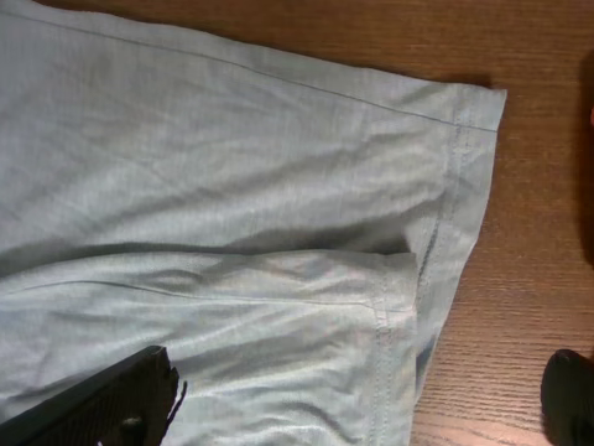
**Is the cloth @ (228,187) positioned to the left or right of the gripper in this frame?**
Easy: left.

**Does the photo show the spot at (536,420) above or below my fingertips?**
In the photo, the spot at (536,420) is below the fingertips.

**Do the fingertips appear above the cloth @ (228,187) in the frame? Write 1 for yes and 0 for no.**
0.

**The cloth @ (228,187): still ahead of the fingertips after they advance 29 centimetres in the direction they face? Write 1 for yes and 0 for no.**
0

